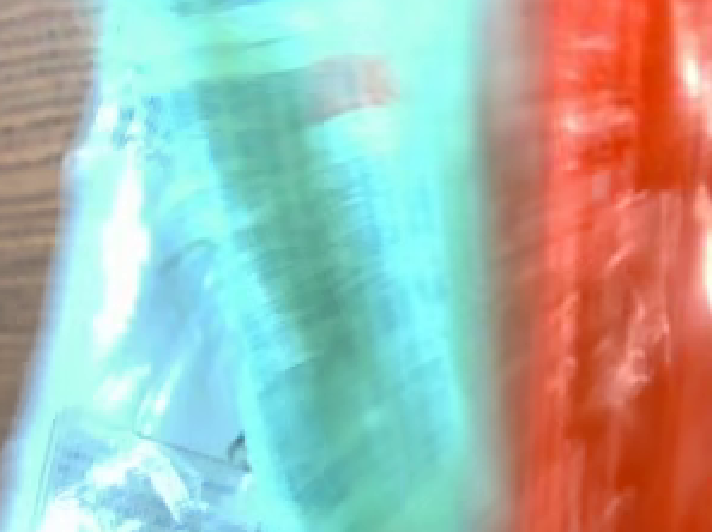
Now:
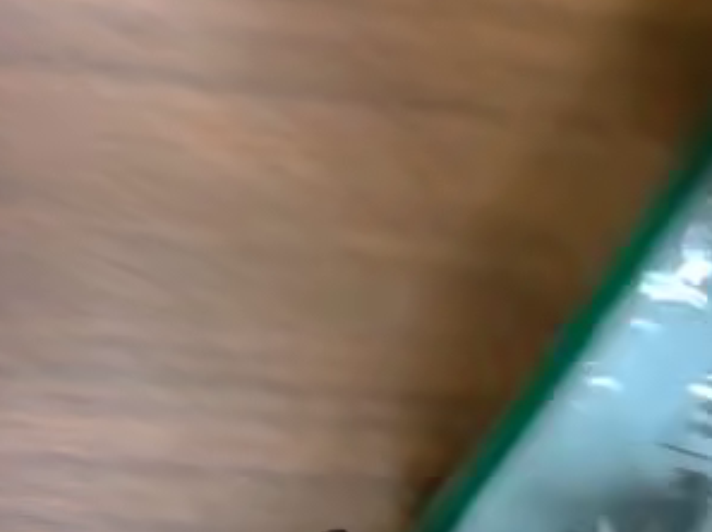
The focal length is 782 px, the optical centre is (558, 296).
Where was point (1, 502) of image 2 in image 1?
out of view
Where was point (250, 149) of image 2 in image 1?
out of view
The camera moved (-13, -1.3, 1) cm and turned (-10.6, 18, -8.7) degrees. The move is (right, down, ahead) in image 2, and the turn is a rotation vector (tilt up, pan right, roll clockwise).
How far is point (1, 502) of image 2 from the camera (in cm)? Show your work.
Same point in image 1: out of view, so can't triangulate
Depth ≈ 11.0 cm
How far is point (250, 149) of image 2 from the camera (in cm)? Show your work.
Same point in image 1: out of view, so can't triangulate
Depth ≈ 9.6 cm
